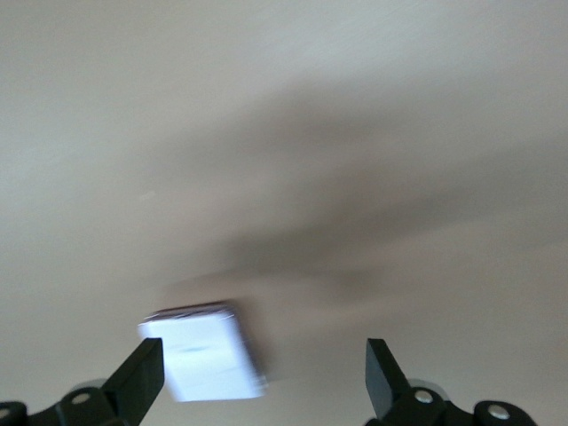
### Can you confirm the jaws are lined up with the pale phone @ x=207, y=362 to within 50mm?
No.

